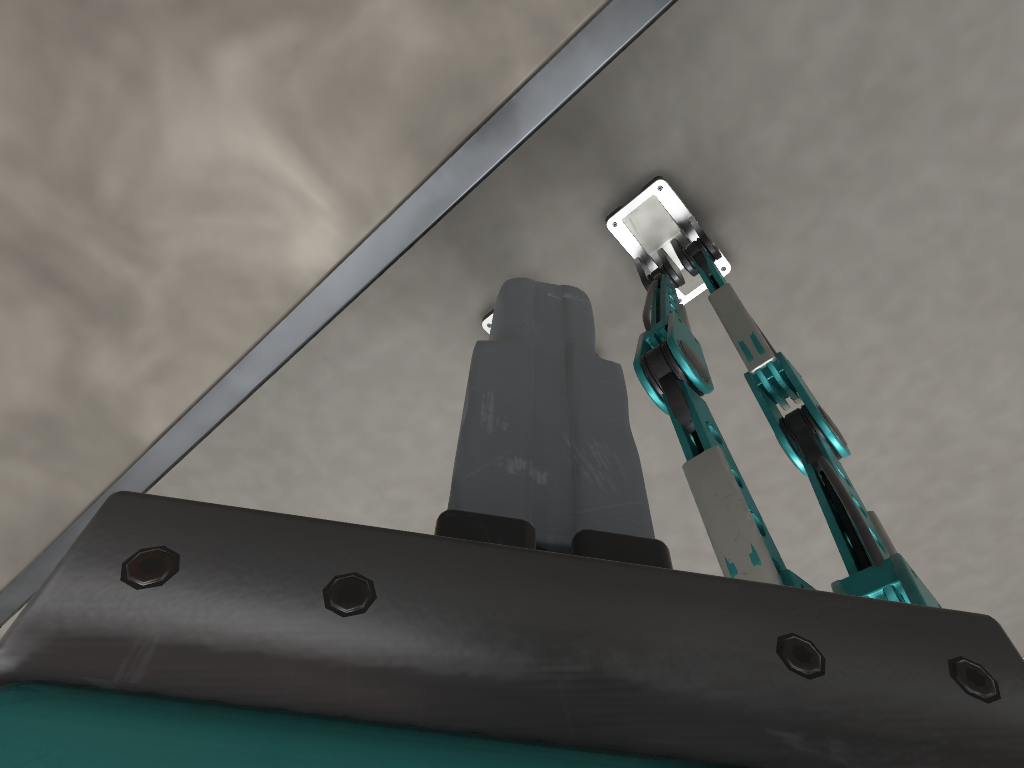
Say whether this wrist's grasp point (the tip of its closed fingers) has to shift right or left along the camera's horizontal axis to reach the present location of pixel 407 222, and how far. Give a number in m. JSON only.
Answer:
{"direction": "left", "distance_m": 0.041}

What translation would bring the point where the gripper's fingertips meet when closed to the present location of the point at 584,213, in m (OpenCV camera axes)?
(0.113, -0.266, 0.918)

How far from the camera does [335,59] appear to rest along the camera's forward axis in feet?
0.582

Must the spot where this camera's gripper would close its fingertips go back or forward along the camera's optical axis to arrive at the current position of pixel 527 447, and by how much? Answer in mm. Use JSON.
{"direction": "back", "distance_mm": 57}

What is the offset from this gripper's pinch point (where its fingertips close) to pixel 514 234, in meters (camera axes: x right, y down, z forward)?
(-0.001, -0.237, 0.940)

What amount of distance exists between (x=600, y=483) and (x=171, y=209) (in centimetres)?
17.4

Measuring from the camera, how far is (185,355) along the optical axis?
231mm

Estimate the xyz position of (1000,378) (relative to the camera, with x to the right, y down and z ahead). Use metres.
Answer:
(0.917, -0.010, 1.234)

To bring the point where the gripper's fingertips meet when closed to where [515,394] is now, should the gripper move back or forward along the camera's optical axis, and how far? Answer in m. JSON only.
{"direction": "back", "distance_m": 0.046}

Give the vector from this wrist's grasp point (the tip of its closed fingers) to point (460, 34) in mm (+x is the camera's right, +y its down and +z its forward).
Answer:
(-19, -81, 21)

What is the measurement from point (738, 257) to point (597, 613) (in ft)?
3.725

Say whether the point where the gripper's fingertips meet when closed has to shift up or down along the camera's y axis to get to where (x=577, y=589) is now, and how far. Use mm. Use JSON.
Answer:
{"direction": "down", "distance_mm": 32}

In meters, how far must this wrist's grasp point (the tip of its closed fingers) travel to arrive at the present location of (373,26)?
0.095

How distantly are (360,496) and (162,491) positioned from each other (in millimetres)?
433

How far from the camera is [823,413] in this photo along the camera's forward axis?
0.714 m

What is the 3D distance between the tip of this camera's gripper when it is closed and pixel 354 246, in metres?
0.084

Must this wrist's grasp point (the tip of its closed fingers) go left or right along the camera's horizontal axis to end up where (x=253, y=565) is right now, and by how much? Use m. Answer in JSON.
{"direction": "left", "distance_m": 0.029}

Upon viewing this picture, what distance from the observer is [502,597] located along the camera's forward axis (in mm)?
63

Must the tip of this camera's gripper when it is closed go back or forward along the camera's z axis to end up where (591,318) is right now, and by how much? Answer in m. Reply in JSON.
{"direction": "back", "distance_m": 0.018}

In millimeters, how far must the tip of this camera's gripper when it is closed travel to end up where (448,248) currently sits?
987
